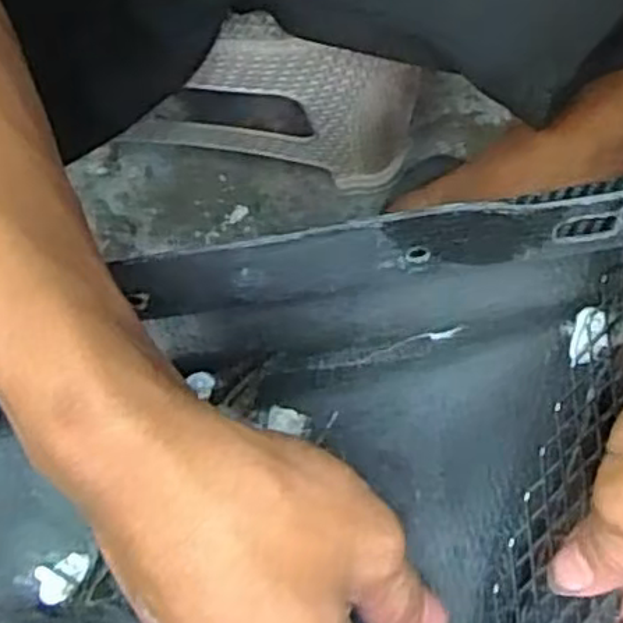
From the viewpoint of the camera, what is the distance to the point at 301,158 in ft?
1.95

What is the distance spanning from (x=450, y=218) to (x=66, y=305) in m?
0.12

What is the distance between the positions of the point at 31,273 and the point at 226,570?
9.2 cm

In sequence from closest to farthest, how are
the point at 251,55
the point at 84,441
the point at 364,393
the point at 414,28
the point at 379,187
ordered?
1. the point at 84,441
2. the point at 364,393
3. the point at 414,28
4. the point at 251,55
5. the point at 379,187

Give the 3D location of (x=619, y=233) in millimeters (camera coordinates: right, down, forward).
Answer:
(100, -25, 264)

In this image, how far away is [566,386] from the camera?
0.30 m

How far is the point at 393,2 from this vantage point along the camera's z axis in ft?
1.27

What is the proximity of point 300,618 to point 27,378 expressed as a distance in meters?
0.09

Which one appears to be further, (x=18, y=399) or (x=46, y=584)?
(x=46, y=584)

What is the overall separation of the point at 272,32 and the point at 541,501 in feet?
0.97

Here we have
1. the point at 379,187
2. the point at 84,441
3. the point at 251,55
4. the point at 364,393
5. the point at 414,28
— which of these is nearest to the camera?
the point at 84,441

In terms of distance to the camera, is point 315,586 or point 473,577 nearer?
point 315,586

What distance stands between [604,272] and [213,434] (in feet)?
0.54

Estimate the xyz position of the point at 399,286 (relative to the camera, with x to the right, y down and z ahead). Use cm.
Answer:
(3.4, -1.0, 31.8)

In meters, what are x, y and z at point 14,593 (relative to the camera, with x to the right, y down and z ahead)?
(-0.112, 0.106, 0.329)

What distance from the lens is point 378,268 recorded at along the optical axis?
28.3 cm

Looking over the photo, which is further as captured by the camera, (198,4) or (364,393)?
(198,4)

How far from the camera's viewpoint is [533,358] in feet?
1.01

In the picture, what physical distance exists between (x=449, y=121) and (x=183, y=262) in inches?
15.86

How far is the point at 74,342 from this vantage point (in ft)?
0.72

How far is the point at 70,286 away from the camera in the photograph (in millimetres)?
228

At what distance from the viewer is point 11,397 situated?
22.0cm

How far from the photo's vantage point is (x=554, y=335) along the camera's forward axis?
0.31 m
